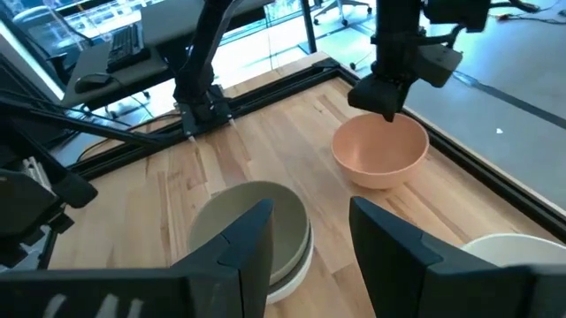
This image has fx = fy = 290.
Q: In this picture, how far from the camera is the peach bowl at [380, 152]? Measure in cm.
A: I'd say 52.2 cm.
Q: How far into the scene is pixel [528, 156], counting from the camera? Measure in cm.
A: Approximately 145.5 cm.
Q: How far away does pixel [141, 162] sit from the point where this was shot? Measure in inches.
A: Maybe 27.3 in.
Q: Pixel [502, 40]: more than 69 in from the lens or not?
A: Yes
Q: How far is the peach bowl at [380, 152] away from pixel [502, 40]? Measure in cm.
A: About 255.7 cm, straight-line.
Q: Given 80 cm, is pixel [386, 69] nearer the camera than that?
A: Yes
